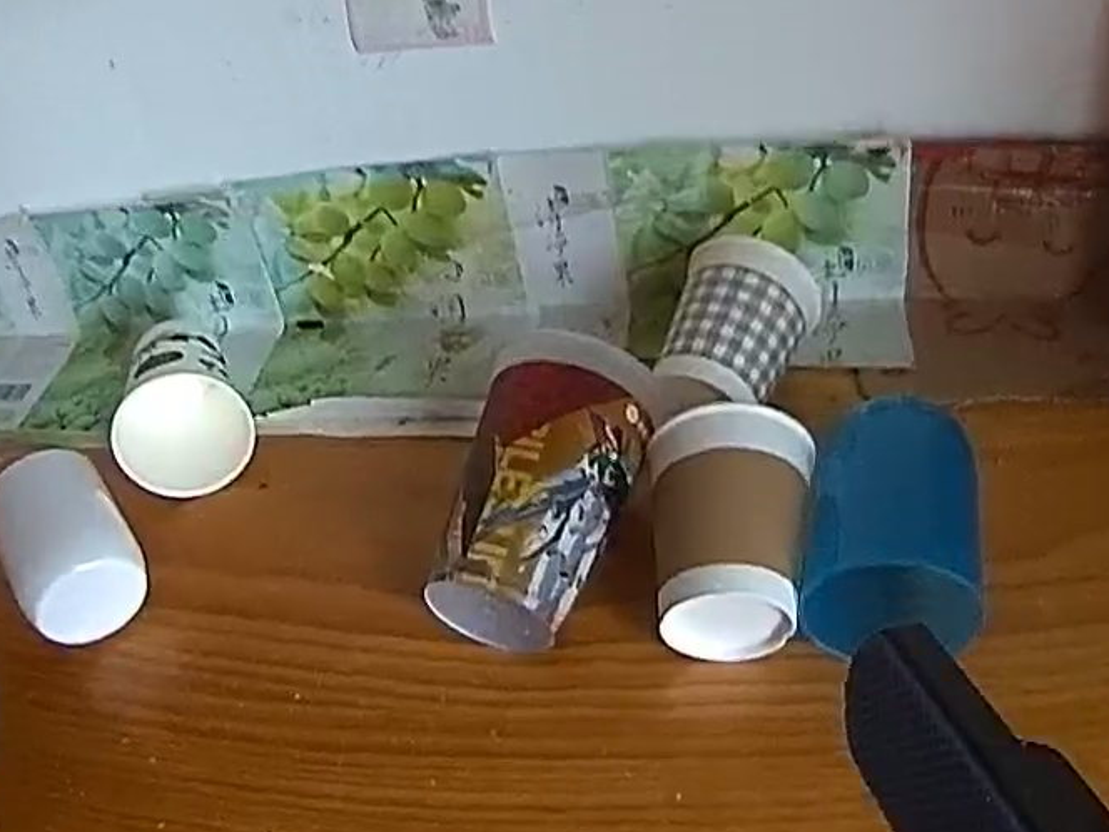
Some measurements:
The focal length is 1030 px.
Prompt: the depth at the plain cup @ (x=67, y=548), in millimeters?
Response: 445 millimeters

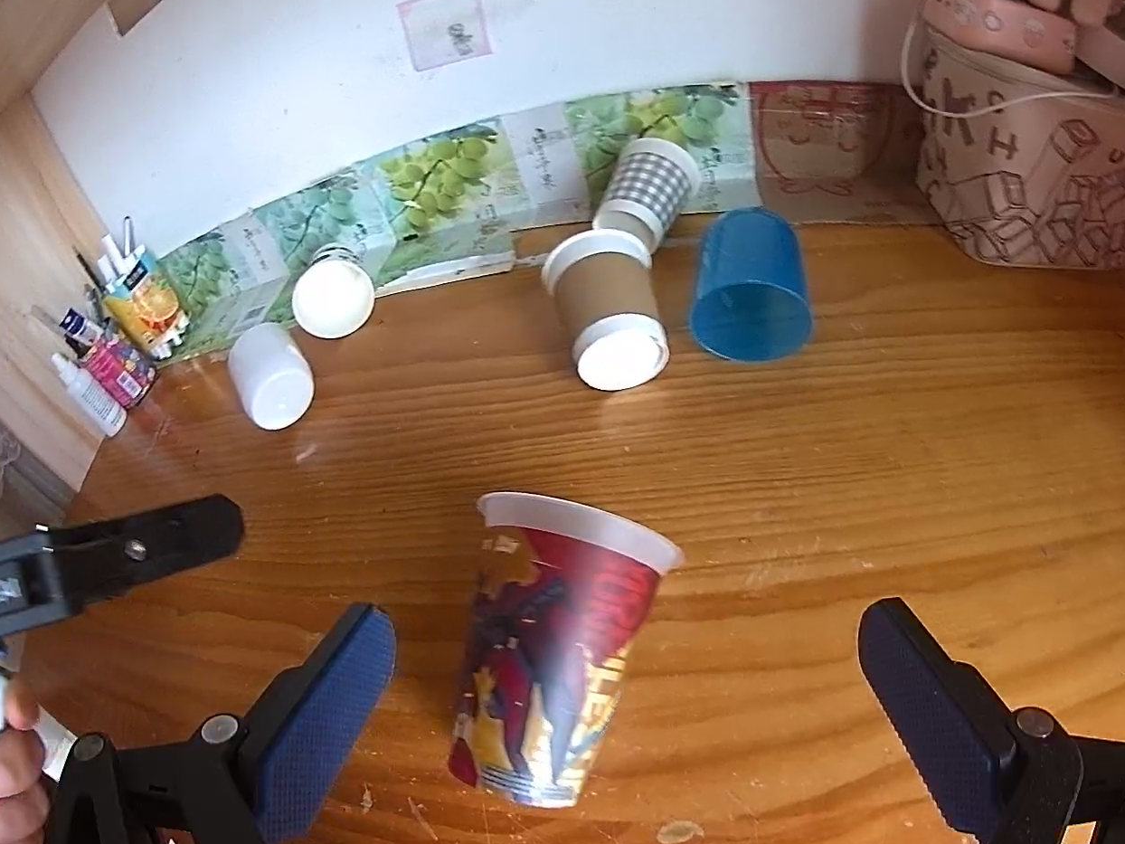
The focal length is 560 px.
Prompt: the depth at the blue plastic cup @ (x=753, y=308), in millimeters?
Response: 359 millimeters

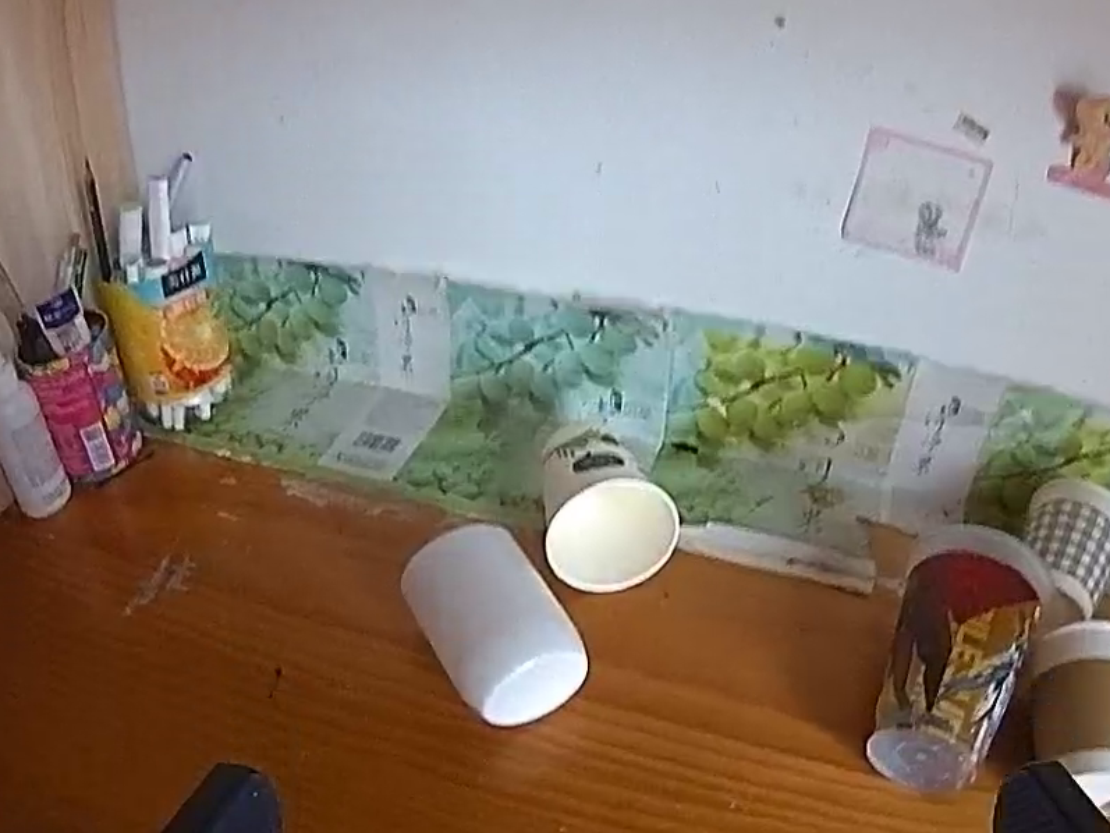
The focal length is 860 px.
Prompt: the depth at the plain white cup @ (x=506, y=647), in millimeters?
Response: 385 millimeters

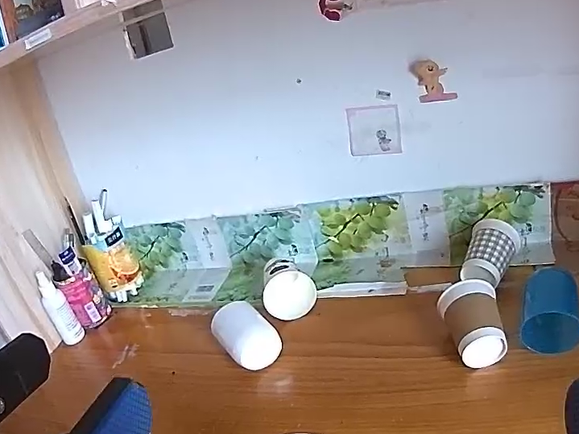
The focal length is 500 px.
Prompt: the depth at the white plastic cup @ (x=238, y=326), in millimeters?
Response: 602 millimeters

